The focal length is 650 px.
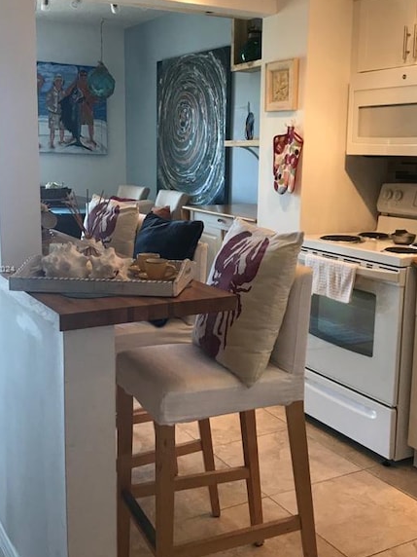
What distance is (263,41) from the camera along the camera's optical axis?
351 centimetres

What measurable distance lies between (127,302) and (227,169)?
11.1ft

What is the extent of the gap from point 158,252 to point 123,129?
4.32m

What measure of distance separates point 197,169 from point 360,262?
2499 mm

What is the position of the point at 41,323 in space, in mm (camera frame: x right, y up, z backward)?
(-408, -110, -1589)

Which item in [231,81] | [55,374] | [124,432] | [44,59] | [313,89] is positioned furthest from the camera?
[44,59]

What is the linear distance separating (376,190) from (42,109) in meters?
3.56

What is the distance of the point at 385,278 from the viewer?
2745 millimetres

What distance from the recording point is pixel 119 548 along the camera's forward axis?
6.84ft

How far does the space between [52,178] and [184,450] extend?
14.1ft

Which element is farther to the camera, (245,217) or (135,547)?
(245,217)

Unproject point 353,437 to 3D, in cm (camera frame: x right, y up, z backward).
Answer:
(67, -73, -303)

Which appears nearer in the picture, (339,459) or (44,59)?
(339,459)

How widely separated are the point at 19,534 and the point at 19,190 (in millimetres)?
1018

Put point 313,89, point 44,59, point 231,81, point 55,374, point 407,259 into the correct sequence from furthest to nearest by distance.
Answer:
point 44,59
point 231,81
point 313,89
point 407,259
point 55,374

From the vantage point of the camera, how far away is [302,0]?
3211 mm

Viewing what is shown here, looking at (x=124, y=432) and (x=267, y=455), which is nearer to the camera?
(x=124, y=432)

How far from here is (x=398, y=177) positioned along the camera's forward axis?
3.52m

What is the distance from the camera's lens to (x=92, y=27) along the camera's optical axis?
6100 mm

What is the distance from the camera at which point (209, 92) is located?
489 cm

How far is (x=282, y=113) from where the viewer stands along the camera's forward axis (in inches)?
135

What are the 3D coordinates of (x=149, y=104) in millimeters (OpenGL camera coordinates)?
(-538, 1573, -5887)

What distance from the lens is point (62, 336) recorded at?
1452mm
